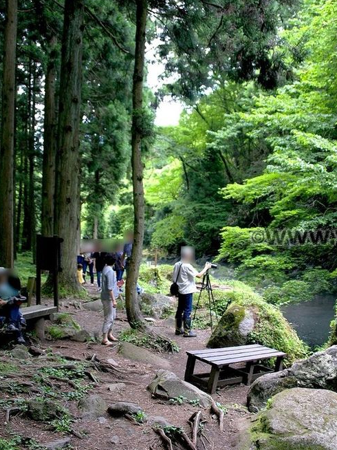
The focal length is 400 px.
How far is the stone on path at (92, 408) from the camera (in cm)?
435.2
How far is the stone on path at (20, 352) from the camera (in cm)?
555.3
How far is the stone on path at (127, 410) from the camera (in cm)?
429.7
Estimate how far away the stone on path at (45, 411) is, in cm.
395.3
